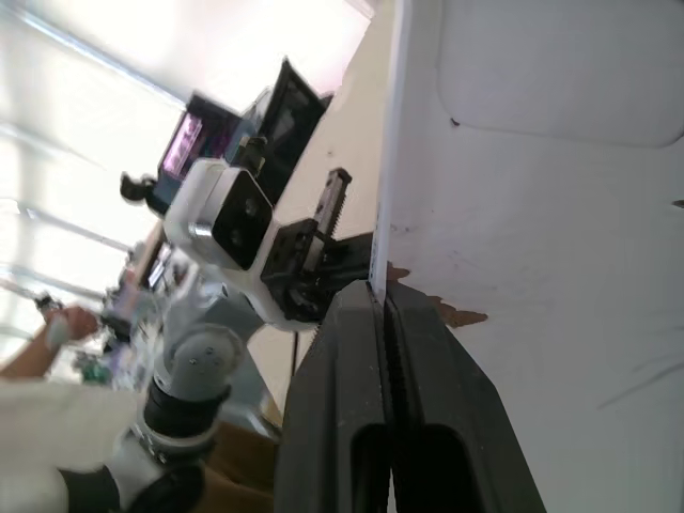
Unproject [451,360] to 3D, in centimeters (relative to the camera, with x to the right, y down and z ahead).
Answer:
(1.8, 1.6, 6.6)

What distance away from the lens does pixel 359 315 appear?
77 mm

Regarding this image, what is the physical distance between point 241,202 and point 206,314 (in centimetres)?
8.9

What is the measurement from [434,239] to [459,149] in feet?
0.109

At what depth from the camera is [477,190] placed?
12.3cm

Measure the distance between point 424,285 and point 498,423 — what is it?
5.5cm

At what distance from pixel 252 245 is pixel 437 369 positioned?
170 mm

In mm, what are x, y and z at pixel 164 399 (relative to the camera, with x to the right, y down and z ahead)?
(-119, 99, 288)

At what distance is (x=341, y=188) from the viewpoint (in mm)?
243

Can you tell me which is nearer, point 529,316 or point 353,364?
point 353,364

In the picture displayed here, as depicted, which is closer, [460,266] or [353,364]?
[353,364]

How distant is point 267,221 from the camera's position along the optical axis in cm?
23.2

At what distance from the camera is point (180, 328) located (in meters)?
0.270

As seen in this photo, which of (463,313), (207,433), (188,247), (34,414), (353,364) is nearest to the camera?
(353,364)

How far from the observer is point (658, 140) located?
0.468ft

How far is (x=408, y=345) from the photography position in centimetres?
6.8

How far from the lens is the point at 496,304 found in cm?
11.7

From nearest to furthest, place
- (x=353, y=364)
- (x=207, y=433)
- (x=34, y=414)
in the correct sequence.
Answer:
(x=353, y=364) → (x=207, y=433) → (x=34, y=414)

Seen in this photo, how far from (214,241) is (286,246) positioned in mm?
40

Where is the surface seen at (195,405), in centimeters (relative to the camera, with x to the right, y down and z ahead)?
(-9.9, 10.5, 29.5)

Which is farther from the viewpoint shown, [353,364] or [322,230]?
[322,230]

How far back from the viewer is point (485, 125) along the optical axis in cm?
13.0
